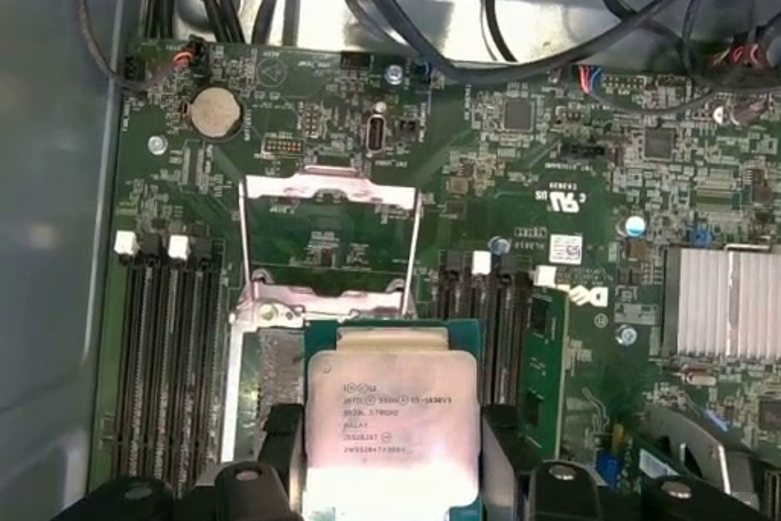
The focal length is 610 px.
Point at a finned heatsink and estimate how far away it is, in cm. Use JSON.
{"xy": [728, 302], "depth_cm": 23.0}
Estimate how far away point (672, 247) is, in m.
0.239
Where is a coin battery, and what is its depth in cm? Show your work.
Pixel: (213, 108)
Endpoints: (196, 93), (236, 133)
Size in the image = √((236 - 196)² + (133 - 93)²) = 57 px
Physical size ≈ 2.3 cm
Depth = focal length · physical size / size in the image = 610 · 2.3 / 57 = 24.6 cm
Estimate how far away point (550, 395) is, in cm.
21.3
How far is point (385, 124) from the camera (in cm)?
24.2
